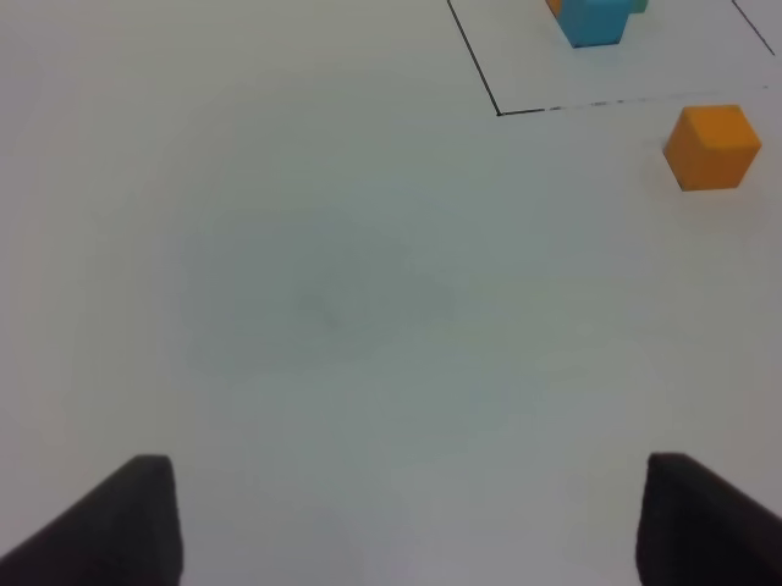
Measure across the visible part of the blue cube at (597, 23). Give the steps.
True span: about 5.0 cm
Edges: (560, 23), (624, 23)
Apparent span = 624 - 560 = 64 px
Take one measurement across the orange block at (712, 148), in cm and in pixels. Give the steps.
True span: about 5.3 cm
Edges: (711, 107), (714, 189)
Apparent span = sqrt((714 - 711)^2 + (189 - 107)^2) = 82 px
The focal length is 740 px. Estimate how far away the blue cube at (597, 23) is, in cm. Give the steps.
Distance = focal length * true span / apparent span = 740 * 5.0 / 64 = 57.8 cm
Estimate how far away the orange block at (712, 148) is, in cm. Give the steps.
Distance = focal length * true span / apparent span = 740 * 5.3 / 82 = 47.8 cm
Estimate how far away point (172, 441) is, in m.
0.37
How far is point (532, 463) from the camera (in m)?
0.37
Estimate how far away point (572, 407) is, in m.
0.39
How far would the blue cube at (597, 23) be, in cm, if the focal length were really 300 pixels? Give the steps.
Distance = focal length * true span / apparent span = 300 * 5.0 / 64 = 23.4 cm
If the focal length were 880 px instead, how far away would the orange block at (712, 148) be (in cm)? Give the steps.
Distance = focal length * true span / apparent span = 880 * 5.3 / 82 = 56.9 cm
